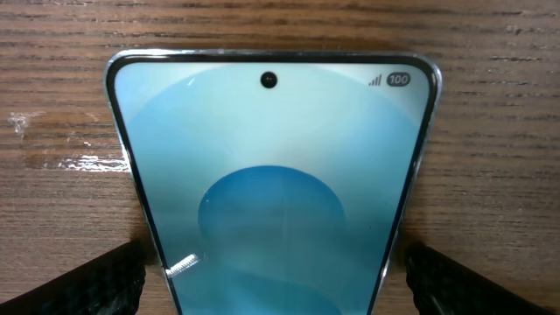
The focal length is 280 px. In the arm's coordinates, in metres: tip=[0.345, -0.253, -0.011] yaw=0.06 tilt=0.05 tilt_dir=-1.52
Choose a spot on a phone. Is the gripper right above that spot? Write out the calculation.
Phone: pixel (273, 136)
Where the gripper would land: (277, 258)
Gap right in the picture ≈ -0.001 m
Gap up in the picture ≈ 0.048 m
Picture right, in the arm's axes = (cos(yaw), sin(yaw)) = (cos(0.06), sin(0.06)) = (0.998, 0.060)
Picture up, in the arm's axes = (-sin(yaw), cos(yaw)) = (-0.060, 0.998)
Move = gap right × picture right + gap up × picture up = -0.001 × (0.998, 0.060) + 0.048 × (-0.060, 0.998) = (-0.004, 0.048) m
Target = tip + move = (0.345, -0.253) + (-0.004, 0.048) = (0.341, -0.205) m
Distance to move = √((-0.004)² + 0.048²) = 0.048 m
Lined up (within 0.02 m)? 0.048 ≥ 0.02, so no
